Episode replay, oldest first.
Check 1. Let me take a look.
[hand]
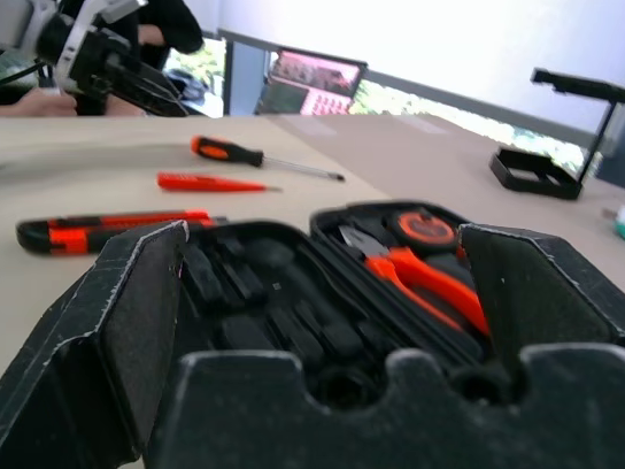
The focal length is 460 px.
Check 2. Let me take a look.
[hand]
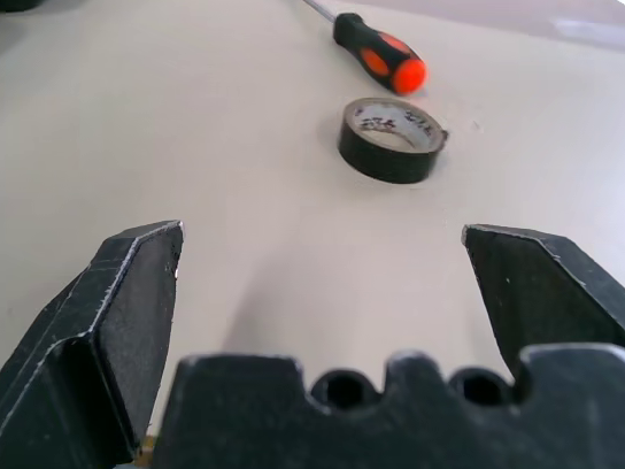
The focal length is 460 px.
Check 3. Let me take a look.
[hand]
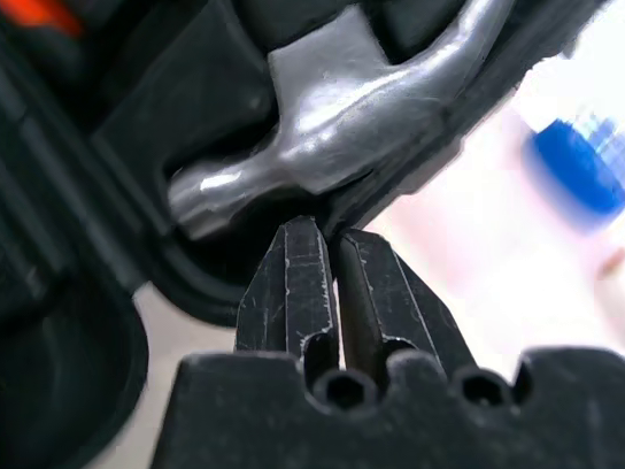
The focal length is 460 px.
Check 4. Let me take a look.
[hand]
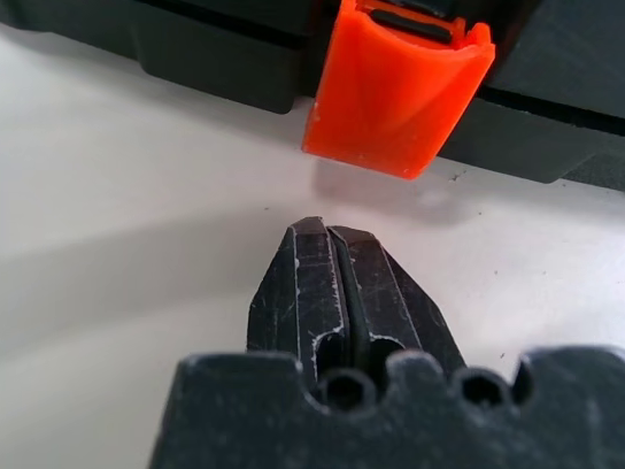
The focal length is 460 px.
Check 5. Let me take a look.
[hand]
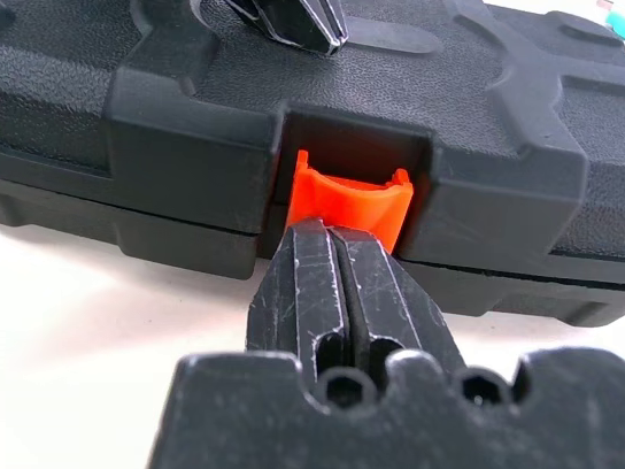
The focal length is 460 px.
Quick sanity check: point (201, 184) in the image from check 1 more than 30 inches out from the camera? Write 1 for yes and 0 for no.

0

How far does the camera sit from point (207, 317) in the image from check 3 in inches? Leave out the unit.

5.3

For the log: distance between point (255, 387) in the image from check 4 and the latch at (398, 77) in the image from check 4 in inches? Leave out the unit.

2.2

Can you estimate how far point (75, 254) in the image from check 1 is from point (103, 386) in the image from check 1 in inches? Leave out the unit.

11.4

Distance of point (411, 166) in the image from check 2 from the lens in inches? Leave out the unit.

8.4

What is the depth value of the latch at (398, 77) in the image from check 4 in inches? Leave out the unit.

3.0

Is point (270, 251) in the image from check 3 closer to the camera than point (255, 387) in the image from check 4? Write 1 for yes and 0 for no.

0

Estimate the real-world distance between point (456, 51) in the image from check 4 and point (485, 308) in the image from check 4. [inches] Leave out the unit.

2.5

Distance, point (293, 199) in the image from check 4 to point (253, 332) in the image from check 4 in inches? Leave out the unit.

2.2

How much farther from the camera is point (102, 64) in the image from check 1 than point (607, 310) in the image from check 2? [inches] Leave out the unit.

13.2

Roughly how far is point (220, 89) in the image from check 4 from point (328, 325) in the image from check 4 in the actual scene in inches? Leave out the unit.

3.1

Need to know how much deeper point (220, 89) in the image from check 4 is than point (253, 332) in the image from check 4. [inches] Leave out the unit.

2.0

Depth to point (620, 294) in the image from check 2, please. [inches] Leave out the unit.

2.6

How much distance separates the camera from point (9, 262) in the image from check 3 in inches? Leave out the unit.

4.6

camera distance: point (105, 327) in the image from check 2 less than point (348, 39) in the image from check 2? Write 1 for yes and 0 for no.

1

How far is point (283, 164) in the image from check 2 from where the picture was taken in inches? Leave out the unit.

8.5

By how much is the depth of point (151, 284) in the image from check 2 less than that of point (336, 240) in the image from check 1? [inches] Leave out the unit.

9.8

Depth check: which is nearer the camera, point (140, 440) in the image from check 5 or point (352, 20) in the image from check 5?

point (140, 440) in the image from check 5

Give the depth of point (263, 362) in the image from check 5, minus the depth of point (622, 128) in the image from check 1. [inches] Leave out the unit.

-27.2

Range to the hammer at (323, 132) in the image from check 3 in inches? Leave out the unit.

4.1

